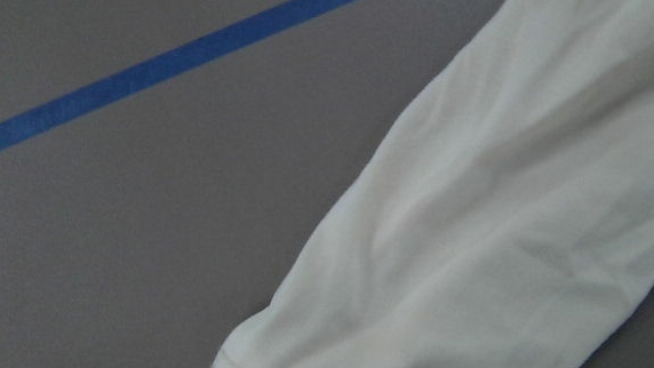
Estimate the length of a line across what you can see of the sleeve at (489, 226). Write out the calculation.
Actual size ~ 9.2 cm
Edges: (382, 144), (617, 326)
Size in the image = sqrt((617 - 382)**2 + (326 - 144)**2) = 297 px
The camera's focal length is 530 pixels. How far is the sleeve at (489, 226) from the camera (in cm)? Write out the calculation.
Depth = focal length * actual size / size in the image = 530 * 9.2 / 297 = 16.4 cm
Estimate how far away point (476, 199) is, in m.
0.167
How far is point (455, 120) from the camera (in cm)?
17.1
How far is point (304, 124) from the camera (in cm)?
18.0
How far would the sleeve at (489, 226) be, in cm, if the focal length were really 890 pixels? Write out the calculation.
Depth = focal length * actual size / size in the image = 890 * 9.2 / 297 = 27.6 cm
